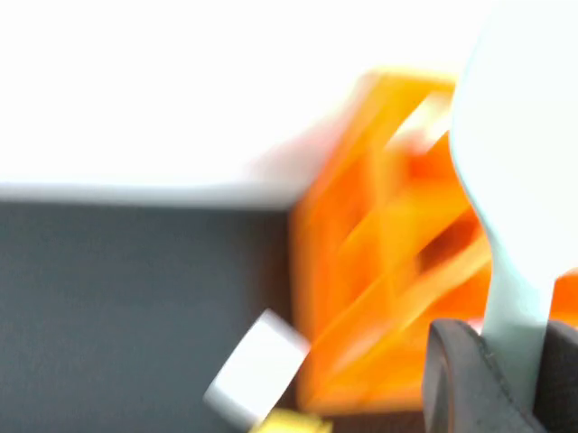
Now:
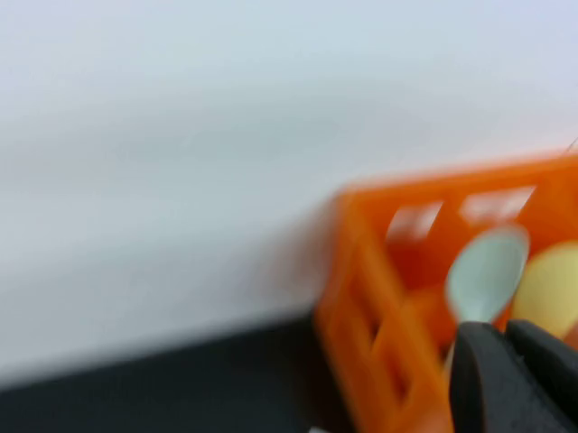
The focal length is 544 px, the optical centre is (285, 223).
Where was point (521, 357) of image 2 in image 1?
on the gripper
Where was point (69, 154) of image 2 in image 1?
out of view
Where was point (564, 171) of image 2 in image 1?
hidden
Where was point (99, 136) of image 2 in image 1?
out of view
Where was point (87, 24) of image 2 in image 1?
out of view
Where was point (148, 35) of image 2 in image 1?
out of view
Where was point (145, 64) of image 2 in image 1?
out of view
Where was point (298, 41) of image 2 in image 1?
out of view
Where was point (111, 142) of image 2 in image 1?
out of view
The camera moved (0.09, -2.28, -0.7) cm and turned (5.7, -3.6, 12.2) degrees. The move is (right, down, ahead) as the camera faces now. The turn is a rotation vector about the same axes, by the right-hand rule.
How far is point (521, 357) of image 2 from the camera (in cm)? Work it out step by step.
Match in image 1: it moves with the camera, so can't triangulate
Depth by eye ≈ 9.6 cm
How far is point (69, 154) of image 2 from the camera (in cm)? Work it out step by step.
Match in image 1: out of view, so can't triangulate
Depth by eye ≈ 23.7 cm
